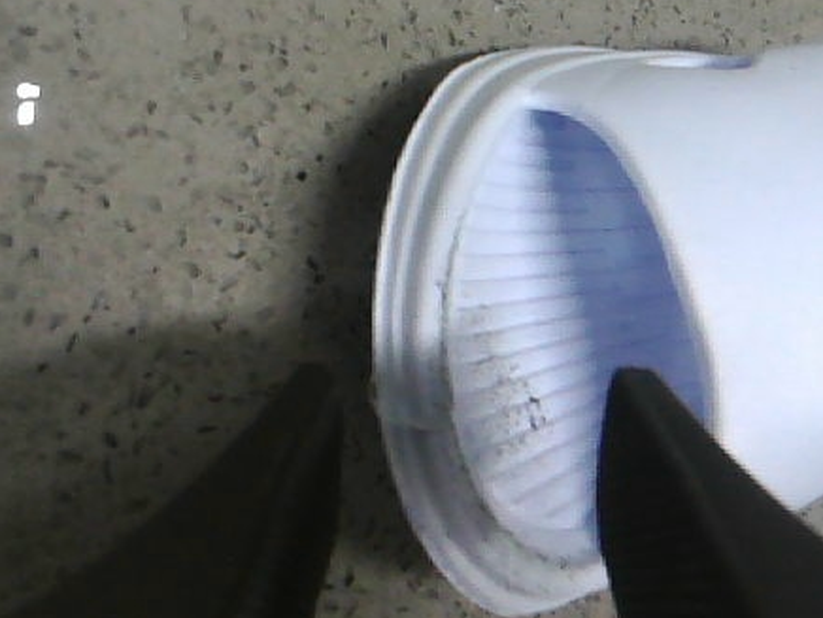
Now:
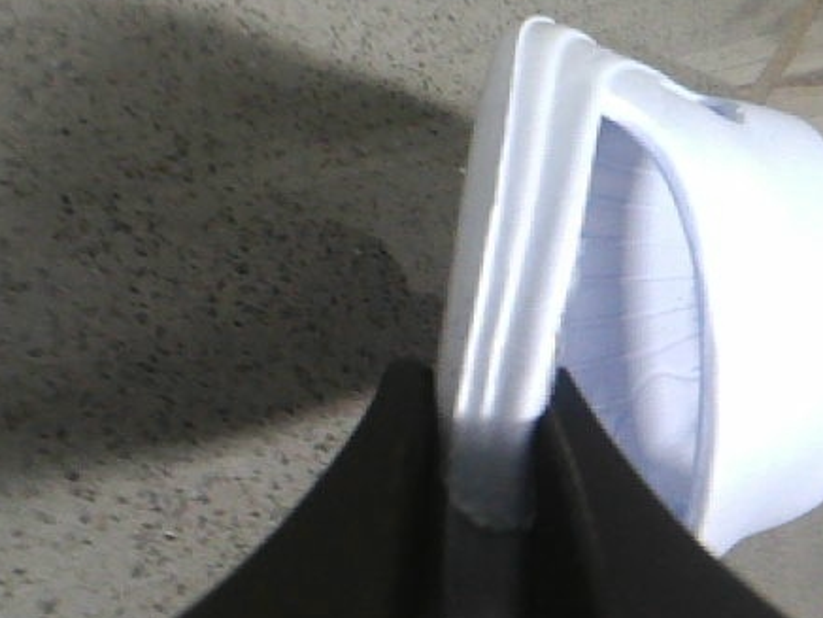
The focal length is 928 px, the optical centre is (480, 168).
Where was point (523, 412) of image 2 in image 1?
moved
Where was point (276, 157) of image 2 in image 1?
hidden
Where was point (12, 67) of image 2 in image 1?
[225, 103]
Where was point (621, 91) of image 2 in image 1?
moved
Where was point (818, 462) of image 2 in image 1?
moved
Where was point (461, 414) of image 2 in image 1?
moved
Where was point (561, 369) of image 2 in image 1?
moved
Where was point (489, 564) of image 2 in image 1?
moved
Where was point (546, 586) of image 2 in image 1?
on the gripper
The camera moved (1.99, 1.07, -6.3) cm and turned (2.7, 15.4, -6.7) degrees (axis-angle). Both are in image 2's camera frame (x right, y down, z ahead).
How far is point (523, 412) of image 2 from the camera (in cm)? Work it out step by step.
Same point in image 1: it moved, so can't triangulate
Estimated depth: about 9.9 cm
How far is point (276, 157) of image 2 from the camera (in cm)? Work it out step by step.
Same point in image 1: hidden, so can't triangulate
Estimated depth: about 26.1 cm
